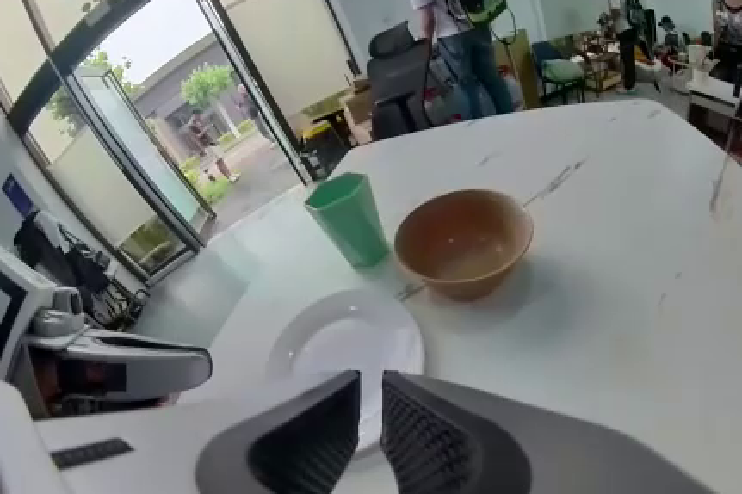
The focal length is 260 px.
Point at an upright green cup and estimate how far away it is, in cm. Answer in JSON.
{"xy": [346, 221], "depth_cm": 25.0}
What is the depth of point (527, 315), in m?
0.18
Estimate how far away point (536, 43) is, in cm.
224.7
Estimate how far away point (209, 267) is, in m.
2.32
